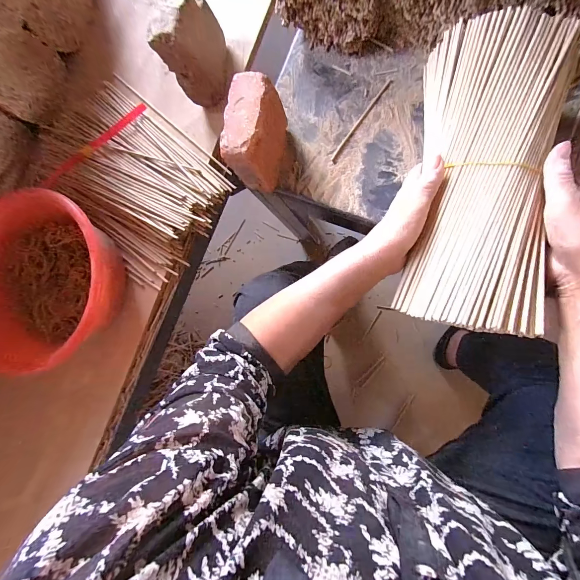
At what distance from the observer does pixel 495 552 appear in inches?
8.92

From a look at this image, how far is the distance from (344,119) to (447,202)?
249 mm

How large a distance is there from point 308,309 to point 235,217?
26.32 inches

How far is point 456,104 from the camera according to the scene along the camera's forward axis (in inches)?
11.78

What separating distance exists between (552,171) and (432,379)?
0.658 meters

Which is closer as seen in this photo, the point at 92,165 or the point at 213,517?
the point at 213,517

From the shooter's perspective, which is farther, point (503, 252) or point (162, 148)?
point (162, 148)

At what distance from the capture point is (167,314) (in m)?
0.511

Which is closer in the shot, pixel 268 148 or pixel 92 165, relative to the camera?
pixel 268 148

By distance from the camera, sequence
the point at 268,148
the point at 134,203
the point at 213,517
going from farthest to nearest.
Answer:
the point at 134,203, the point at 268,148, the point at 213,517

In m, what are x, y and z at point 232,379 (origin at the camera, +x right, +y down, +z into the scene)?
(-0.058, 0.091, 0.311)

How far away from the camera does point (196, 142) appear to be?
0.491 metres

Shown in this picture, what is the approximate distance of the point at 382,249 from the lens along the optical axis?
0.313m

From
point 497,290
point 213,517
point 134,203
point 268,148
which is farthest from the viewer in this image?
point 134,203

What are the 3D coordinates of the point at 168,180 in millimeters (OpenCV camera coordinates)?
(-191, -176, 471)

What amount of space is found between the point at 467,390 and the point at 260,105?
795mm

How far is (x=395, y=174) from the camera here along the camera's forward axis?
1.407 ft

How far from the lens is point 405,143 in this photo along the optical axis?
0.428 meters

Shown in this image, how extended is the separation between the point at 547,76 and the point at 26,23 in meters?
0.732

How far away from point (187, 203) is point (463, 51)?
0.396 m

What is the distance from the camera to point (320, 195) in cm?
45.6

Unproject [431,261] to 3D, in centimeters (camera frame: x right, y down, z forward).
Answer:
(15.3, -3.2, 30.8)

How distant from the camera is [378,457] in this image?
0.355m
